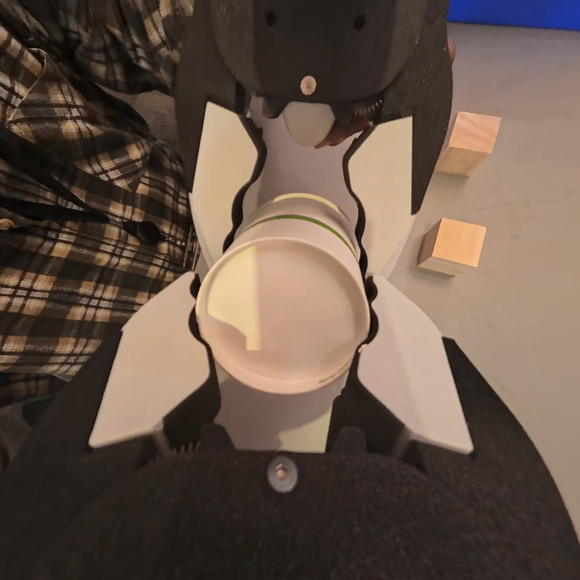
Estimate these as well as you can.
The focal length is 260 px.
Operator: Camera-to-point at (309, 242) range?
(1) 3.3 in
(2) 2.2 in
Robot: (1) 3.3 in
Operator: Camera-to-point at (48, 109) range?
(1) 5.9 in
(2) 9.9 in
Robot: (2) 9.9 in
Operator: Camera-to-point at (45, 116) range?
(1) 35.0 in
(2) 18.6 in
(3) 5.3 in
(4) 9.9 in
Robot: (4) 9.9 in
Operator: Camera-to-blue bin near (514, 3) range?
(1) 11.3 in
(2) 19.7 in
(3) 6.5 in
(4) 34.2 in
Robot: (1) 11.3 in
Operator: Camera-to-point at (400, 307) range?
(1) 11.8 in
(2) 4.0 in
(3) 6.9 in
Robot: (2) 4.0 in
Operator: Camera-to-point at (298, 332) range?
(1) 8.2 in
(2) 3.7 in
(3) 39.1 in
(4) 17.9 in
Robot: (2) 3.7 in
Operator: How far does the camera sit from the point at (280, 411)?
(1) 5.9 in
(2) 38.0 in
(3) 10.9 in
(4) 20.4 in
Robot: (3) 10.9 in
